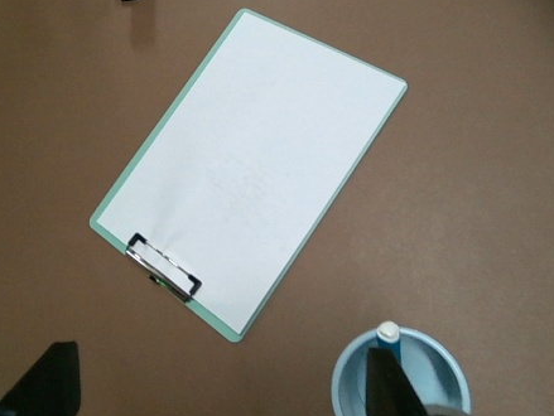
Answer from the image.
Tell which is farther away: the surface at (449, 283) or the surface at (42, 114). -> the surface at (42, 114)
What is the distance between the camera and the surface at (76, 174)? Round it. -> 22 inches
The surface at (181, 306) is how far from the camera? Round it. -> 19 inches
